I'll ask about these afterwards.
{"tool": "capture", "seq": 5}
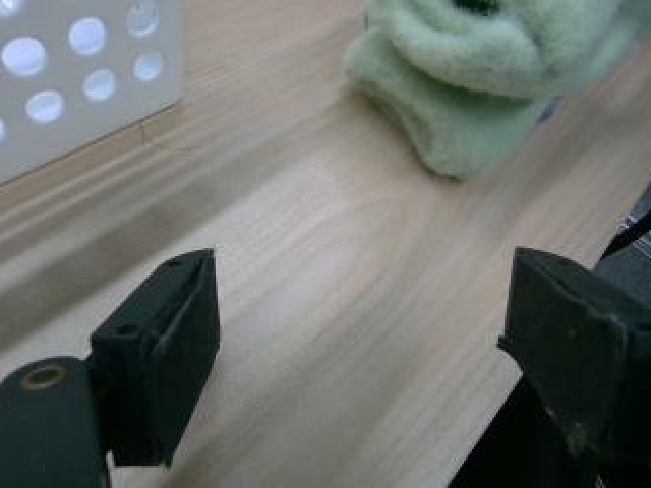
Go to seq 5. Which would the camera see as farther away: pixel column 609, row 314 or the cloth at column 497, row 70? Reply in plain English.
Depth comparison of pixel column 609, row 314 and the cloth at column 497, row 70: the farther is the cloth at column 497, row 70.
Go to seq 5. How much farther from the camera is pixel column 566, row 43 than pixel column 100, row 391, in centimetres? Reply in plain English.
The depth gap between pixel column 100, row 391 and the farther pixel column 566, row 43 is 5.4 centimeters.
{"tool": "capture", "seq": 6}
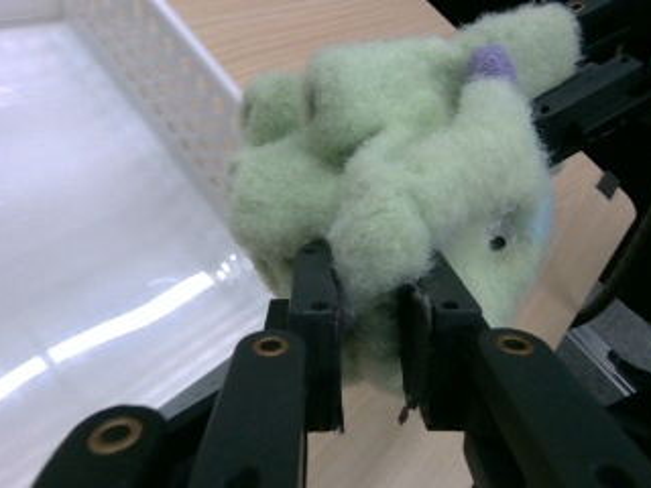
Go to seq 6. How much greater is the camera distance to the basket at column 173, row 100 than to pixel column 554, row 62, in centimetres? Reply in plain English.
Relative to the camera, the basket at column 173, row 100 is deeper than pixel column 554, row 62 by 12.6 centimeters.
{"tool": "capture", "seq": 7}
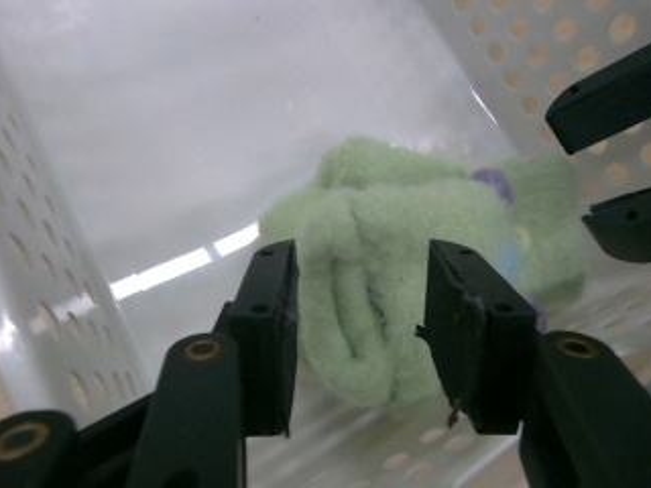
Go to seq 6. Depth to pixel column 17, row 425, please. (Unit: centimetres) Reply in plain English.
In camera coordinates, pixel column 17, row 425 has a depth of 18.5 centimeters.
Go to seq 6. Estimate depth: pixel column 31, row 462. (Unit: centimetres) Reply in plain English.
The picture puts pixel column 31, row 462 at a depth of 18.1 centimeters.
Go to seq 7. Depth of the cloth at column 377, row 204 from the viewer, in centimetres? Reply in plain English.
The range from the camera to the cloth at column 377, row 204 is 12.1 centimeters.
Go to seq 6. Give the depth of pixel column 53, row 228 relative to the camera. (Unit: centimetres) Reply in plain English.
The picture puts pixel column 53, row 228 at a depth of 23.1 centimeters.
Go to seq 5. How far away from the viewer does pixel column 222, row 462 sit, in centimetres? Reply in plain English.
The depth of pixel column 222, row 462 is 10.2 centimeters.
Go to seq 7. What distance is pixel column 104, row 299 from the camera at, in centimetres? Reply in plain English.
Measured from the camera, pixel column 104, row 299 is 14.5 centimeters away.
